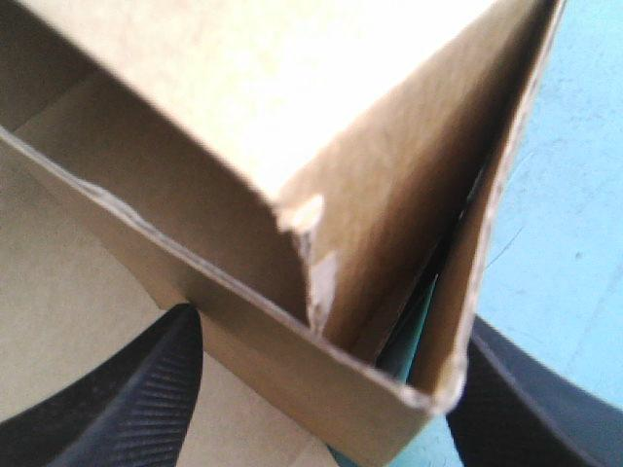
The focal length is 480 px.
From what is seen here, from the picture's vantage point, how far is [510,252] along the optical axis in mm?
271

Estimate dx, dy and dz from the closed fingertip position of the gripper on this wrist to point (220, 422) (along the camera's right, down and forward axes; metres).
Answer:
(-0.044, 0.068, 0.106)

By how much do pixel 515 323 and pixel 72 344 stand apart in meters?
0.23

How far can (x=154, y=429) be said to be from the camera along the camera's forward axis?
0.09 metres

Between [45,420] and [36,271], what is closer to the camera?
[45,420]

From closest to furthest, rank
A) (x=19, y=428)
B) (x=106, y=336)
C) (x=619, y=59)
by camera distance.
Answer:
(x=19, y=428) → (x=106, y=336) → (x=619, y=59)

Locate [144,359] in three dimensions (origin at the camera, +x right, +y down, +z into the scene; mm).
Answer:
(-31, 28, 90)

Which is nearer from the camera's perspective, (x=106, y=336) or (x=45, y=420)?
(x=45, y=420)

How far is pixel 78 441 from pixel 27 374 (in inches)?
8.82

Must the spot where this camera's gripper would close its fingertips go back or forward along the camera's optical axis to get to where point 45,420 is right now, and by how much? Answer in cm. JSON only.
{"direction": "back", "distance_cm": 5.1}

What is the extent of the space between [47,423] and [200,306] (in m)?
0.06

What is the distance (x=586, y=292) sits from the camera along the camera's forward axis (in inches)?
10.18

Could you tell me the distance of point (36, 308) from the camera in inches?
10.44

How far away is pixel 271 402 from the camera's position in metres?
0.22

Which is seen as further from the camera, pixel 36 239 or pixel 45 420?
pixel 36 239

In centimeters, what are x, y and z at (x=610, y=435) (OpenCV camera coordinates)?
(4.2, 3.1, 6.7)

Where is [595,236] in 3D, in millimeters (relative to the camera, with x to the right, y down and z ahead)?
(160, 15, 273)

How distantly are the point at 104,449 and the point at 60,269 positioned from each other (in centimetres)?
23.5

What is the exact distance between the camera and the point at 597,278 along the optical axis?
0.26 m

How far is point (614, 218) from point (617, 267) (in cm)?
3.0

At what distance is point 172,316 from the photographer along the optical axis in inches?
4.28

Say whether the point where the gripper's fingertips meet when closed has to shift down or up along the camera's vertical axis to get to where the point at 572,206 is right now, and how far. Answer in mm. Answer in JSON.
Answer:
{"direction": "up", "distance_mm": 34}

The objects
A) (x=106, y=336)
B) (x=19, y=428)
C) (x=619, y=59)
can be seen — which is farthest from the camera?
(x=619, y=59)

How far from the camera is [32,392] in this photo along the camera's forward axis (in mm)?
245

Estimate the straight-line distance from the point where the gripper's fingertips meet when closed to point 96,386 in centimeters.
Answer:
5.5

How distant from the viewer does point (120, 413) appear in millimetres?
75

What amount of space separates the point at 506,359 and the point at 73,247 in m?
0.26
